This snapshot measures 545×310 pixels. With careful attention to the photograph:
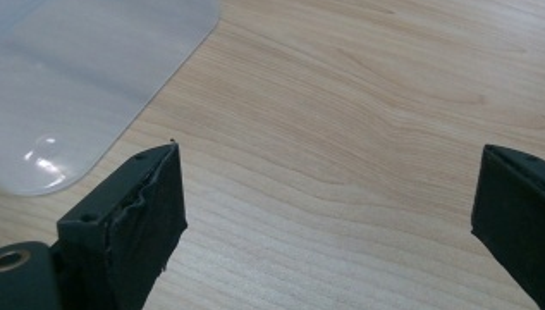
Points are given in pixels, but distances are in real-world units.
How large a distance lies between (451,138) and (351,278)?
102 mm

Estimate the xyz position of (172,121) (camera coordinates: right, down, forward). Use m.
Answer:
(-0.055, -0.019, 0.211)

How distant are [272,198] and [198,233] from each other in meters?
0.04

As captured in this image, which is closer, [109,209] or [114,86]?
[109,209]

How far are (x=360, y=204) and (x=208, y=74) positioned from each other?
0.390 feet

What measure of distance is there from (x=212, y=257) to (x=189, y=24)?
0.16m

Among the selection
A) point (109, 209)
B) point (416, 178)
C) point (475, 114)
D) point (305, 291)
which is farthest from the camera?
point (475, 114)

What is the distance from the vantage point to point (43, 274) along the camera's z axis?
0.06 m

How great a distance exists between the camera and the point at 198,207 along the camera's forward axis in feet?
0.60

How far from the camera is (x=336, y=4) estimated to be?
27.2 centimetres

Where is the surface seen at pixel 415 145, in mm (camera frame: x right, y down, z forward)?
(80, -5, 205)

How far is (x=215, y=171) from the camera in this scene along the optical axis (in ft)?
0.64

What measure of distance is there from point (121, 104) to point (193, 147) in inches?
2.04

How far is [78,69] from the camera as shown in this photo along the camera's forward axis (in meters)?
0.23

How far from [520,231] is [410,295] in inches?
3.85

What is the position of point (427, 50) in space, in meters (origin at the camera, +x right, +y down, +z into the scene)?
(0.106, -0.071, 0.247)

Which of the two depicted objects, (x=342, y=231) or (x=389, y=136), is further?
(x=389, y=136)

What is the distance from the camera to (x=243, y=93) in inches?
8.76

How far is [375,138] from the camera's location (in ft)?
0.68

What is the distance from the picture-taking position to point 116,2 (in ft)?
0.86

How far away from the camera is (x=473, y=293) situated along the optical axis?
164 mm

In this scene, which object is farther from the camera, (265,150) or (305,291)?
(265,150)

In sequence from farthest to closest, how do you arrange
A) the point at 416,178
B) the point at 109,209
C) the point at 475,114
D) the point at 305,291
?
the point at 475,114, the point at 416,178, the point at 305,291, the point at 109,209
